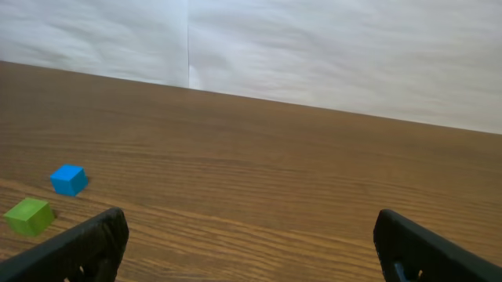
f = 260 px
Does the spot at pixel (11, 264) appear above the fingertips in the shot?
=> No
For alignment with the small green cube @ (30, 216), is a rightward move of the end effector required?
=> No
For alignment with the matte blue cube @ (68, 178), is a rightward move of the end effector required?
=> No
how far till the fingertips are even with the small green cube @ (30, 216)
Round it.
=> 11 cm
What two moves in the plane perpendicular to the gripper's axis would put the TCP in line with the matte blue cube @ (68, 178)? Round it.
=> Left 22 cm and down 11 cm
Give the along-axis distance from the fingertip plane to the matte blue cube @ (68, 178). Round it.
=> 18 cm
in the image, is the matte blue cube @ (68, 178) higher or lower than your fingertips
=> Higher
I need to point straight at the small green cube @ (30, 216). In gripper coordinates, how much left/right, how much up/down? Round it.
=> Left 23 cm and down 11 cm
